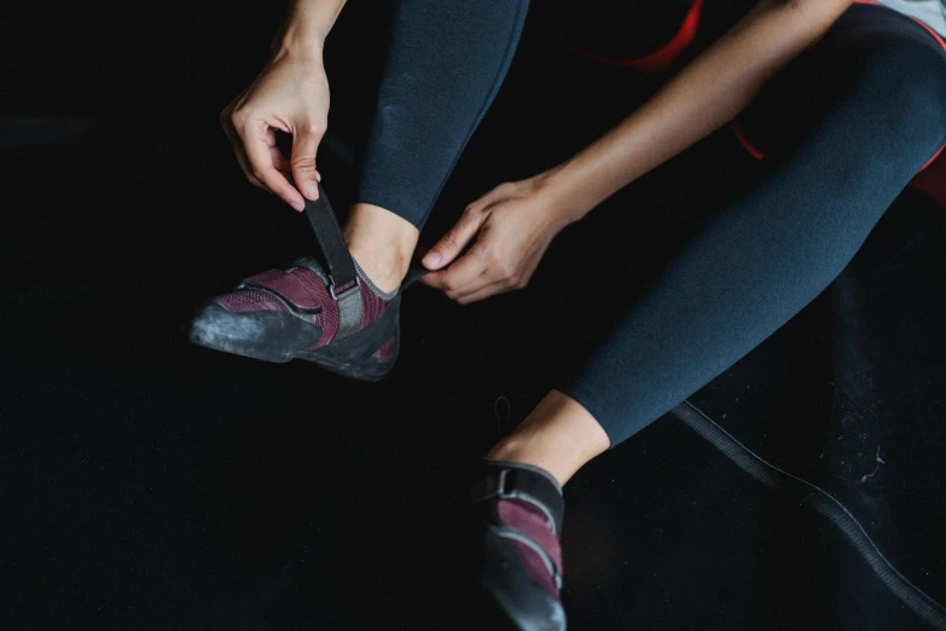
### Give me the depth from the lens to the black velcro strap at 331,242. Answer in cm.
The depth is 110.3 cm.

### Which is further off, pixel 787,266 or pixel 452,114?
That would be pixel 452,114.

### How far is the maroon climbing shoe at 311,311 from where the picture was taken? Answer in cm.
About 108.6 cm from the camera.

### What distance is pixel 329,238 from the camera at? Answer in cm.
Roughly 110.1 cm from the viewpoint.

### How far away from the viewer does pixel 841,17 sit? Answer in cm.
Approximately 114.7 cm.

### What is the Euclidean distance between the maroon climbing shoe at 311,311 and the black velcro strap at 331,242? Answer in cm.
7.4 cm

